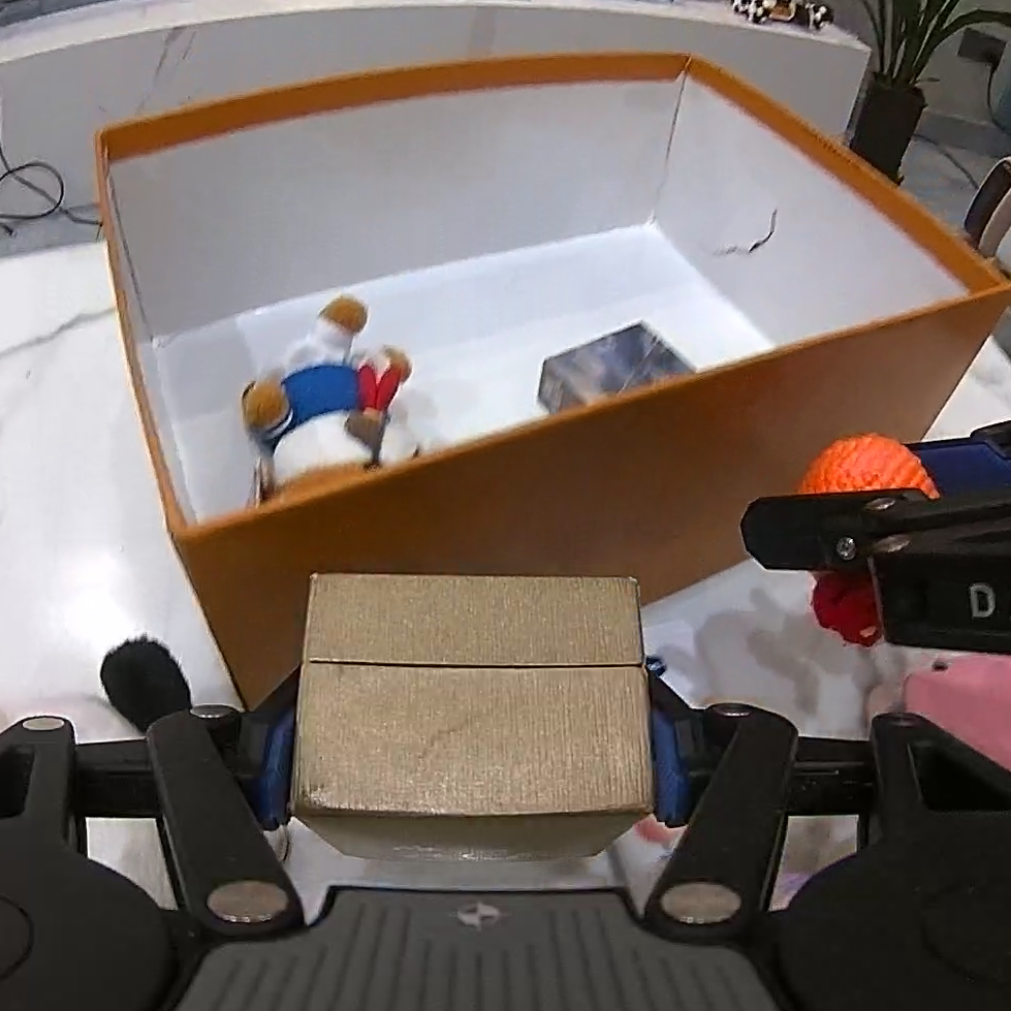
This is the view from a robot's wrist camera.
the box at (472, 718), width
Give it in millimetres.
53 millimetres
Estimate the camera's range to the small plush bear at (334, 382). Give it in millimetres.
223 millimetres
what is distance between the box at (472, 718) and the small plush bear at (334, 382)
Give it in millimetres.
137 millimetres
